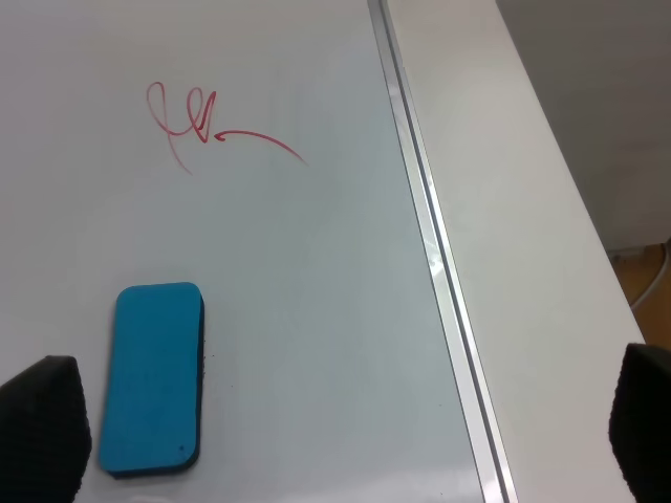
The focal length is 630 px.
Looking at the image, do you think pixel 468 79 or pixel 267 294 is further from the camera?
pixel 468 79

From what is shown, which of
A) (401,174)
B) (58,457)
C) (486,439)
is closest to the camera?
(58,457)

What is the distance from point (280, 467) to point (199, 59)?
381 millimetres

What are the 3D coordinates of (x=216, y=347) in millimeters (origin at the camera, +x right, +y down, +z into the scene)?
(-76, 60, 413)

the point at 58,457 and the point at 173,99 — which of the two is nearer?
the point at 58,457

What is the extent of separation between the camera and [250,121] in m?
0.53

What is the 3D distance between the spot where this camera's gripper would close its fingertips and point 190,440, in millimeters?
271

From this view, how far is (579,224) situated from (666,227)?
0.90m

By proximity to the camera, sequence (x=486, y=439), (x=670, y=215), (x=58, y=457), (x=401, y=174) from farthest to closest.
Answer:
(x=670, y=215)
(x=401, y=174)
(x=486, y=439)
(x=58, y=457)

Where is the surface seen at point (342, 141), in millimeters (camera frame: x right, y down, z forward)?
(7, -94, 521)

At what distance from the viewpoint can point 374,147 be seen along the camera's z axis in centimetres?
51.8

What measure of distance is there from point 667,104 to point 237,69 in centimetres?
69.0

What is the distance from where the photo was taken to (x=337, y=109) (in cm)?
54.2

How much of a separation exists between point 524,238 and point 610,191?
0.75 m

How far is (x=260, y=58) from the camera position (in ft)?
1.91

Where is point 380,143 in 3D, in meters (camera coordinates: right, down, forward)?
(0.039, -0.093, 0.521)

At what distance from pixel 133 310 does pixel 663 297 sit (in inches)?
49.53

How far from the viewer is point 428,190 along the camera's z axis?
49.5 cm

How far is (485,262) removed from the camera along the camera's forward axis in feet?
1.49

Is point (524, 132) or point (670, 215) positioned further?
point (670, 215)

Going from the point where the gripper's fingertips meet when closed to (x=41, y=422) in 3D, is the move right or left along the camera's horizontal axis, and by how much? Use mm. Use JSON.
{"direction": "left", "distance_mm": 51}

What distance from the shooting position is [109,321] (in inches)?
16.74

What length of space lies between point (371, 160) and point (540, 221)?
0.14 m

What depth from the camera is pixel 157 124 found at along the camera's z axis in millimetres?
530

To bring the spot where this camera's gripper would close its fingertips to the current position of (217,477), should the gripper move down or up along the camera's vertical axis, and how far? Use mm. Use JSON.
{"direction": "down", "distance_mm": 95}

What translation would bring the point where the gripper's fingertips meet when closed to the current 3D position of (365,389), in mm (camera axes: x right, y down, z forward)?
(15, 53, 274)

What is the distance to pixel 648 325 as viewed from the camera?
1321 millimetres
